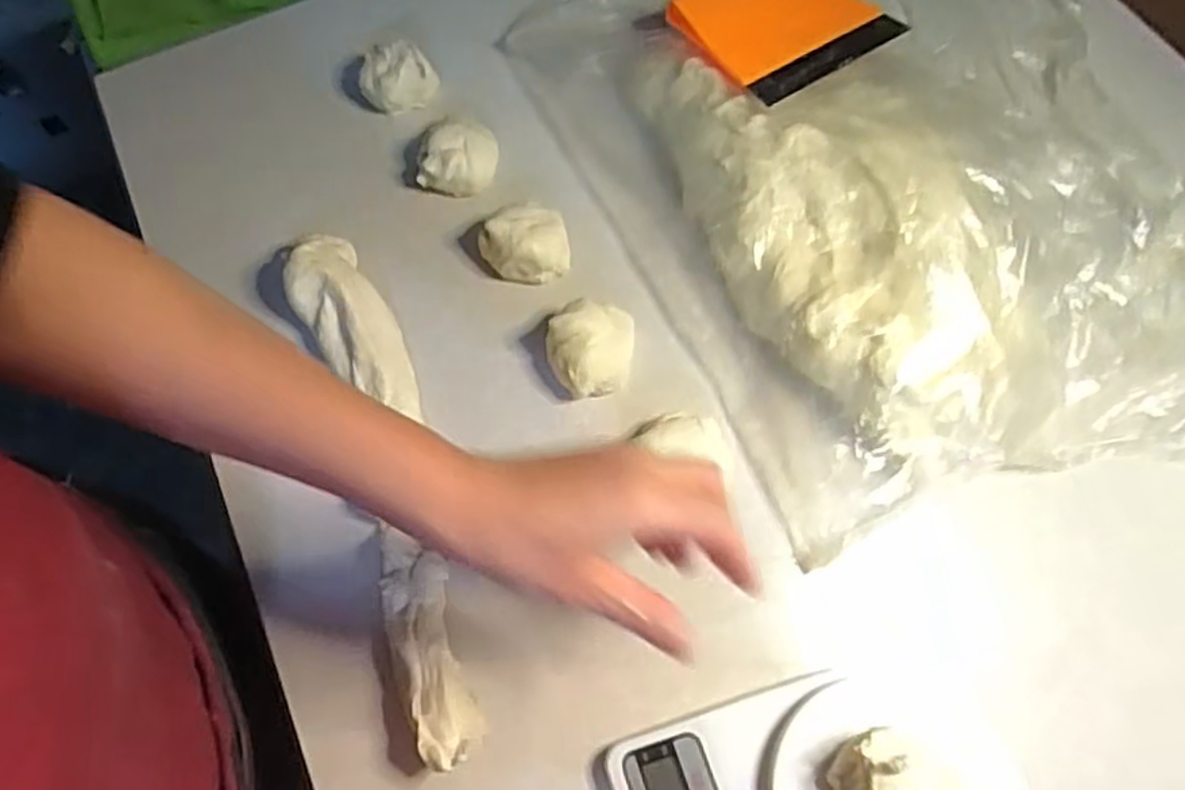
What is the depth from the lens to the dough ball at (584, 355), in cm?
54.2
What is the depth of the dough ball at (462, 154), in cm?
61.3
